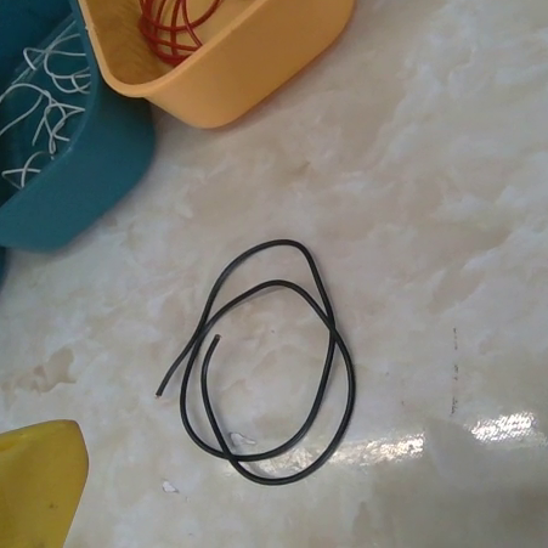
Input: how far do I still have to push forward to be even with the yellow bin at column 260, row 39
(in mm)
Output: 215 mm.
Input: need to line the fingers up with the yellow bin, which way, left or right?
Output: Left.
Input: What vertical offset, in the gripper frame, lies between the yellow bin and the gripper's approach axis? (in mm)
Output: Up: 70 mm.
